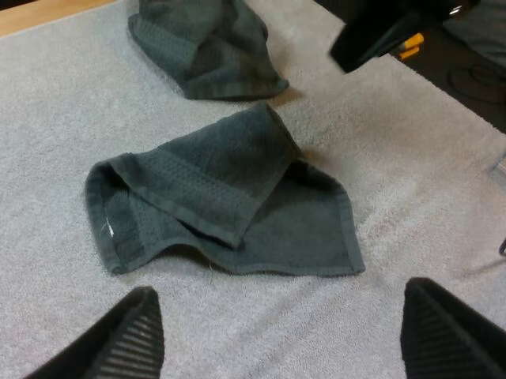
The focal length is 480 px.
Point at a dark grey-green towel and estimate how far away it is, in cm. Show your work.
Position in the image: (231, 189)
Endpoints: (85, 187), (344, 190)
Span in the image = sqrt((344 - 85)**2 + (190 - 187)**2) = 259 px
True span ~ 27.0 cm
Distance = focal length * true span / span in the image = 480 * 27.0 / 259 = 50.0 cm
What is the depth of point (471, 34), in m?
1.168
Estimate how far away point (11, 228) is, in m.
0.447
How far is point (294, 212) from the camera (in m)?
0.510
